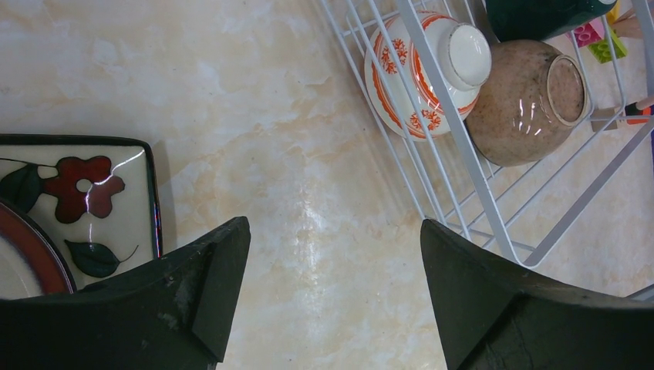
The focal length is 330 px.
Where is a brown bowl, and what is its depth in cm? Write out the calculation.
Position in the image: (530, 109)
Endpoints: (509, 165), (550, 46)
Span in pixels = sqrt((550 - 509)^2 + (165 - 46)^2) = 126 px
Physical span ≈ 11.5 cm
Depth = focal length * physical span / span in pixels = 330 * 11.5 / 126 = 30.1 cm
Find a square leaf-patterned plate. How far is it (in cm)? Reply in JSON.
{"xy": [75, 179], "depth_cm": 19.7}
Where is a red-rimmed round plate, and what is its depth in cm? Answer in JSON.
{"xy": [35, 275], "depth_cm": 18.0}
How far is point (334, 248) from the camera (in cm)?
29.2
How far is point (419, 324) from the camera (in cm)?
33.3
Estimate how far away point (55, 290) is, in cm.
18.2
